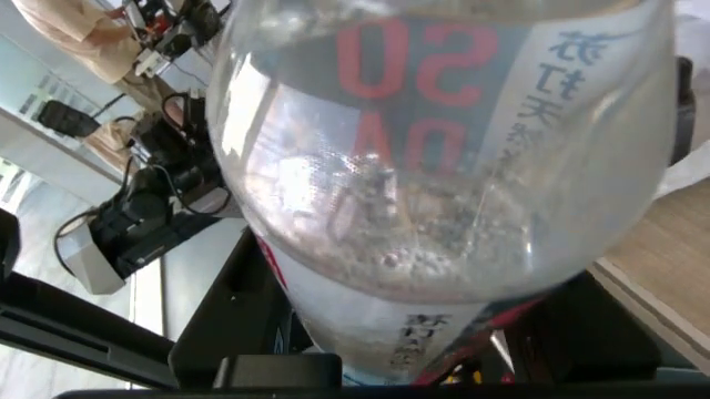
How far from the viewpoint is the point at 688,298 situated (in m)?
0.338

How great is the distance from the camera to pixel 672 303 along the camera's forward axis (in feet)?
1.105
